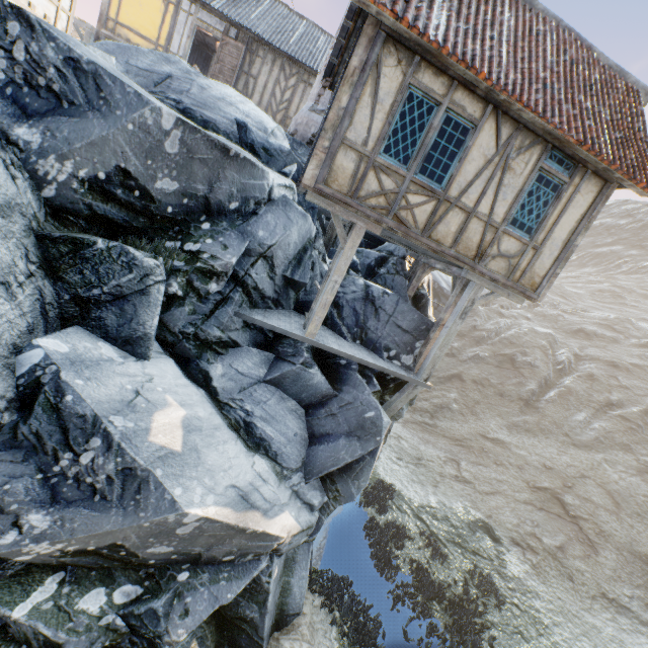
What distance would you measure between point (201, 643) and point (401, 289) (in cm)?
1005

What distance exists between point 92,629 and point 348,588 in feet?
24.6

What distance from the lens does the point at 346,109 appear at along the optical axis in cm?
610

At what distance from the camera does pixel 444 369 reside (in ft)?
87.2

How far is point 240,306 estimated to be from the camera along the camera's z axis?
24.3 feet

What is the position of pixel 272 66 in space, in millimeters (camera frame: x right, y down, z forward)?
(-2471, -12452, 15656)

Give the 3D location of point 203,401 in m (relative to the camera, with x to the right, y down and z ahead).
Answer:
(-2.37, 1.51, 6.34)

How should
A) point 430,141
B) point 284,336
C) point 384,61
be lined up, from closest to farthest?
1. point 384,61
2. point 430,141
3. point 284,336

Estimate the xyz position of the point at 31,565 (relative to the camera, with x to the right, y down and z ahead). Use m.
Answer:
(-4.19, 3.46, 4.65)

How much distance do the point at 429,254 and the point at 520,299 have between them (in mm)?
2595

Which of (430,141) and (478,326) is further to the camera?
(478,326)

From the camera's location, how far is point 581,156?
267 inches

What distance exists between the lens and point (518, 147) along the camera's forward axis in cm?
672

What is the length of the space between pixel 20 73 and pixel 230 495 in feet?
21.4

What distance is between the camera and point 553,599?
11.9 m

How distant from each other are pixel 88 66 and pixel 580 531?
22401mm

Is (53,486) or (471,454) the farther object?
(471,454)

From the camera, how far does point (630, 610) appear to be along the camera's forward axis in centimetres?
1230

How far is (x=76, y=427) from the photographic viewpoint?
157 inches

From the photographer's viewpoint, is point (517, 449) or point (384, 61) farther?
point (517, 449)

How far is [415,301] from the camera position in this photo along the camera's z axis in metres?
11.6

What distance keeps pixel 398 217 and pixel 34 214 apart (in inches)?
239

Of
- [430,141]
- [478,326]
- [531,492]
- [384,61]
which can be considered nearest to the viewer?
[384,61]
